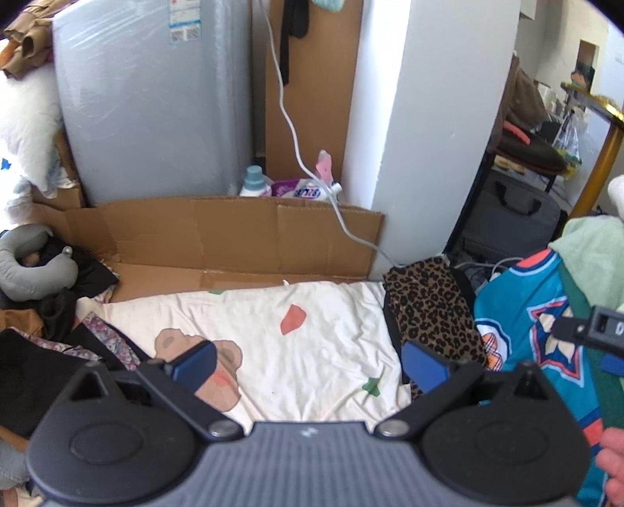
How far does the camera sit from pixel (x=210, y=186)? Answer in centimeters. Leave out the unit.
61.3
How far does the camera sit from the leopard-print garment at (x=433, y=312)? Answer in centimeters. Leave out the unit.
56.7
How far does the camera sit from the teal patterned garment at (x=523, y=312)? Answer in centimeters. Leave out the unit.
45.1
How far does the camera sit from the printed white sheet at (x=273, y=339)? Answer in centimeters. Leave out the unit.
59.4
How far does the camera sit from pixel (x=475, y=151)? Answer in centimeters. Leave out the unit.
48.1
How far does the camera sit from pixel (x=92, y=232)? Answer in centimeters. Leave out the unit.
62.8
